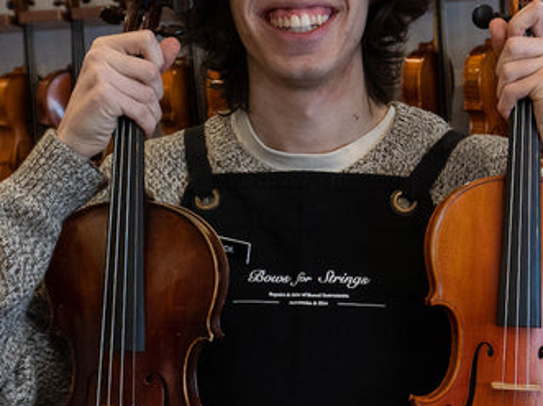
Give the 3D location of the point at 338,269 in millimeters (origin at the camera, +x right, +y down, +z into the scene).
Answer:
(85, 84, 1732)

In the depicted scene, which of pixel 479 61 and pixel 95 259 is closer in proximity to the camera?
pixel 95 259

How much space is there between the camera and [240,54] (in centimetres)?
192

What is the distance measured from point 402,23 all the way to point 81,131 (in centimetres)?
51

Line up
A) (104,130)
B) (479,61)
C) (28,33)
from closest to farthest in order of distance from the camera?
(104,130) → (479,61) → (28,33)

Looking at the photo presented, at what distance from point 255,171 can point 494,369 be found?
1.39 feet

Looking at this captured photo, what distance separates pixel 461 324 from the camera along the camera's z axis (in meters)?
1.62

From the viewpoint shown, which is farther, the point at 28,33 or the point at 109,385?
the point at 28,33

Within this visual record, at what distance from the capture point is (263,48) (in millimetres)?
1699

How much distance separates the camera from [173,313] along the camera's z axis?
5.56 feet

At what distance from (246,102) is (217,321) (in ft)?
1.24

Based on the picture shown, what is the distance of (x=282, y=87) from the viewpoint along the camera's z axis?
1.75 m

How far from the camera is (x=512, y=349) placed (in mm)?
1596

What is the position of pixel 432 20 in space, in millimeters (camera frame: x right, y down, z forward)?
(415, -472, 3562)

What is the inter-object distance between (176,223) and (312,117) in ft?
0.75

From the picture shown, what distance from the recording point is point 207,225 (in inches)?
66.7

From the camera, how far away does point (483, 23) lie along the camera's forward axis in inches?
66.3

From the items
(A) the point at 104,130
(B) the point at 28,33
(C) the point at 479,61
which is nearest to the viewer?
(A) the point at 104,130

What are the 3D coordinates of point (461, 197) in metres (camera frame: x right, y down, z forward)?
(0.22, -0.01, 1.62)

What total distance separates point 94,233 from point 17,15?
230cm

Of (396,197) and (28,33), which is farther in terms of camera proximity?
(28,33)

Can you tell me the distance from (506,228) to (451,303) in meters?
0.11

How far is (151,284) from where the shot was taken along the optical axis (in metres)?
1.71
